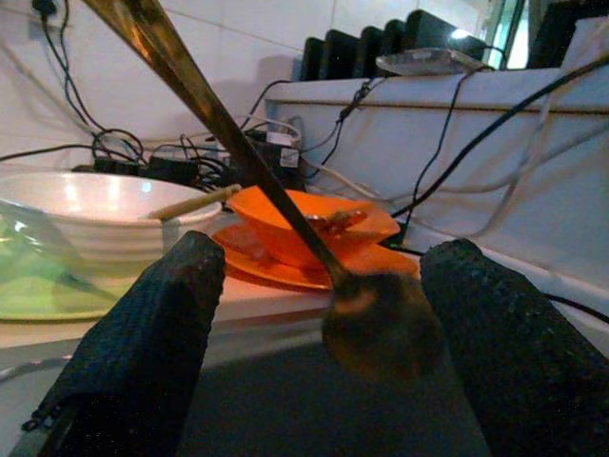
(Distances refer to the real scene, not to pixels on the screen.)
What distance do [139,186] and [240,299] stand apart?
0.149m

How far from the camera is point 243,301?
31.2 cm

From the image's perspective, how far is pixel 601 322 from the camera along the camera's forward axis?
0.344 m

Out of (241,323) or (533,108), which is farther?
(533,108)

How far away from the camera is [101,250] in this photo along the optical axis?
0.248 metres

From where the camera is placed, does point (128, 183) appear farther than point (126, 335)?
Yes

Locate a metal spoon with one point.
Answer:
(378, 327)

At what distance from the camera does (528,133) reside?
395 millimetres

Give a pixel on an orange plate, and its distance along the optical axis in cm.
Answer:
[293, 273], 37.0 cm

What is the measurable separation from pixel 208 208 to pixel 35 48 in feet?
1.929

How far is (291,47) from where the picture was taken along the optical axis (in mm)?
882

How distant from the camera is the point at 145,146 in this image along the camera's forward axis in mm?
775

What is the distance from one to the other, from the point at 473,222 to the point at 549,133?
0.404ft

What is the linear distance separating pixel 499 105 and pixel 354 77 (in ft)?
1.169

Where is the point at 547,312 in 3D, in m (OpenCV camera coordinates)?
(0.043, 0.016, 0.067)

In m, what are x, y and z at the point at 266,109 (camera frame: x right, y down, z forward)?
(-0.083, -0.264, 0.888)

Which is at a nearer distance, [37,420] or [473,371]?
[37,420]

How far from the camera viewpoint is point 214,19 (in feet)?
2.582

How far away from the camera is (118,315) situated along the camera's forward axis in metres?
0.066
